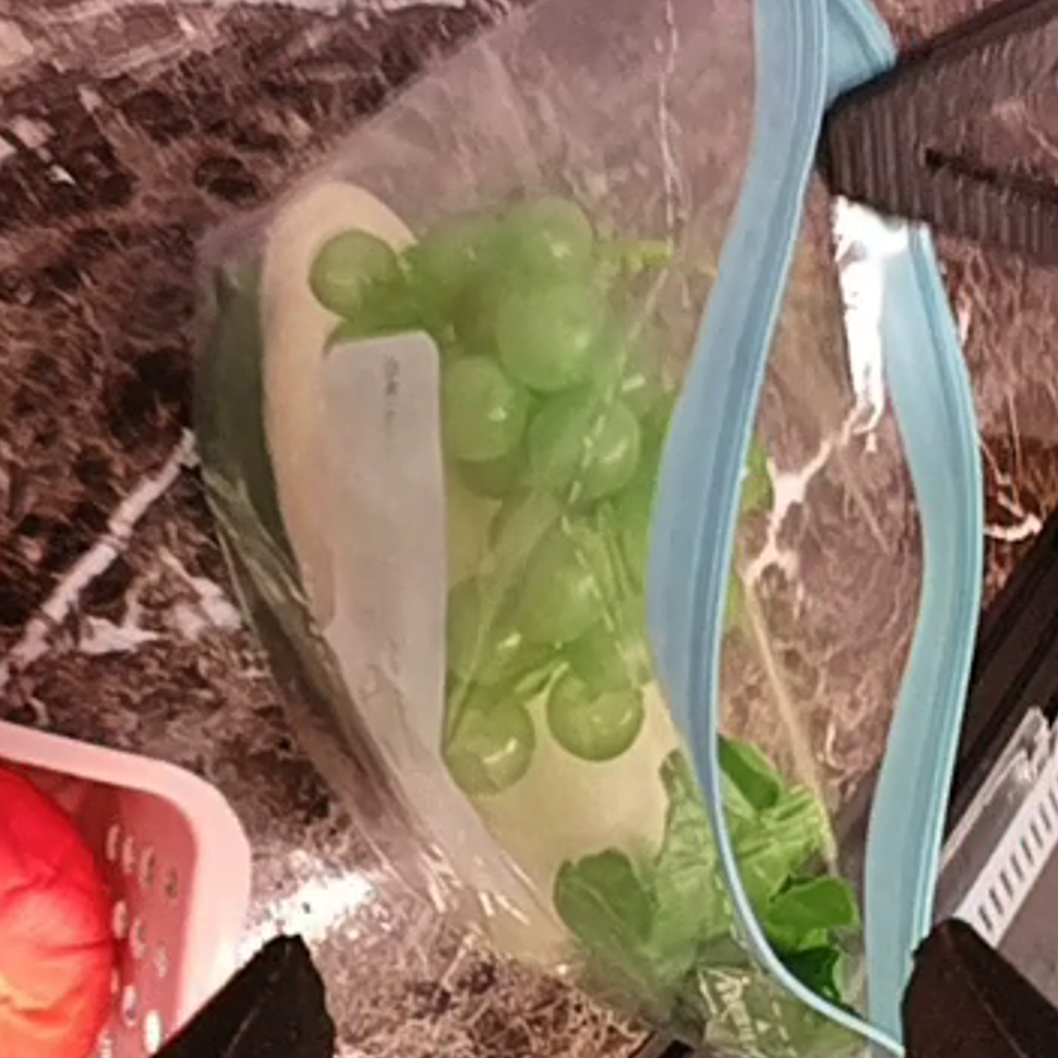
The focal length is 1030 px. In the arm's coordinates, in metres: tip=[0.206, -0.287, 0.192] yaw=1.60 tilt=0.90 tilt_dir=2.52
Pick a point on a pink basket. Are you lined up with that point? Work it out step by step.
Pink basket: at (172, 840)
Going straight down, the gripper lands at: (181, 804)
Error right in the picture ~ -0.018 m
Error up in the picture ~ 0.002 m
Picture right, in the arm's axes = (cos(yaw), sin(yaw)) = (cos(1.60), sin(1.60)) = (-0.029, 1.000)
Picture up, in the arm's axes = (-sin(yaw), cos(yaw)) = (-1.000, -0.029)
Move = error right * picture right + error up * picture up = -0.018 * (-0.029, 1.000) + 0.002 * (-1.000, -0.029) = (-0.001, -0.018) m
Goal = tip + move = (0.206, -0.287) + (-0.001, -0.018) = (0.205, -0.305) m
Length of the move = sqrt((-0.001)**2 + (-0.018)**2) = 0.018 m
Lined up (within 0.02 m)? 0.018 < 0.02, so yes
